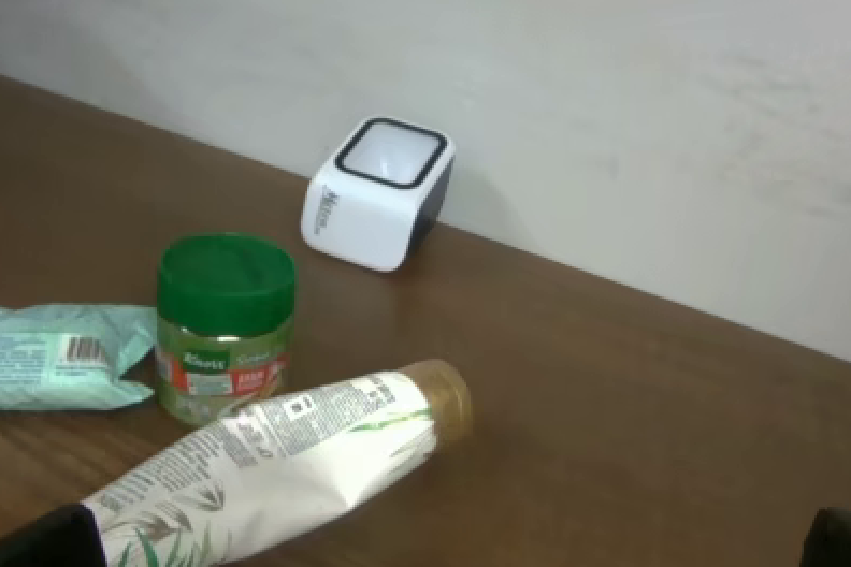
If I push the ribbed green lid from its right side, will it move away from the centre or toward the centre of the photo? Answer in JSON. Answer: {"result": "away from the centre"}
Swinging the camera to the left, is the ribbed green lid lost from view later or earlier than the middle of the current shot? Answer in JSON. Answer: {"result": "later"}
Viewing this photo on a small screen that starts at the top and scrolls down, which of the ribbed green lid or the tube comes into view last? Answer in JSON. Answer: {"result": "the tube"}
